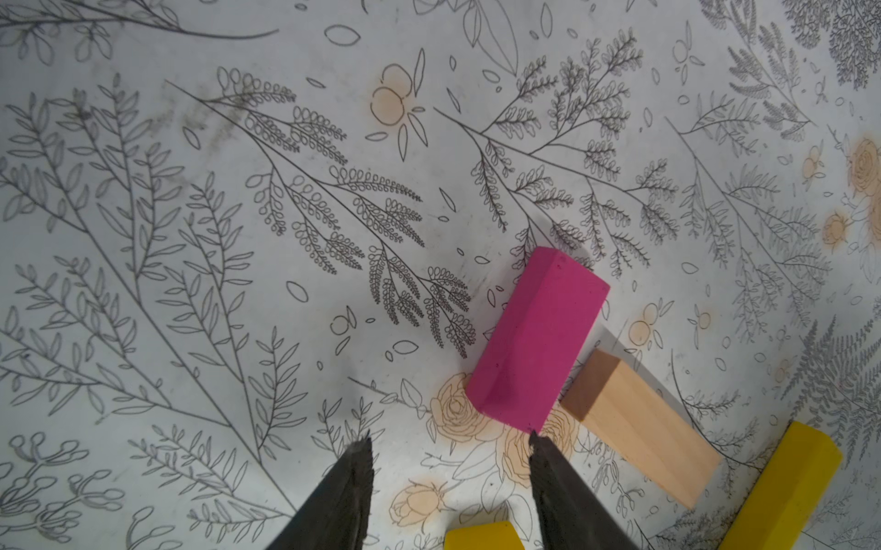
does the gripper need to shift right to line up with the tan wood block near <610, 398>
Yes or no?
Yes
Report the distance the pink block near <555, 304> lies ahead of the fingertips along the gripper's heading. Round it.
3 centimetres
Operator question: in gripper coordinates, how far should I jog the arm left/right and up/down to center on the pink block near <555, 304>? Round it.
Right: 4 centimetres and up: 3 centimetres
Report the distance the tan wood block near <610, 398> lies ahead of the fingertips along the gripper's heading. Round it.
3 centimetres
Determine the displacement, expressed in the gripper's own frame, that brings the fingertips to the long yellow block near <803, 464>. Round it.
Right: 21 centimetres, down: 8 centimetres and forward: 5 centimetres
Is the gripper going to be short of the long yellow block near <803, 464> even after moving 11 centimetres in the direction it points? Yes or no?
No
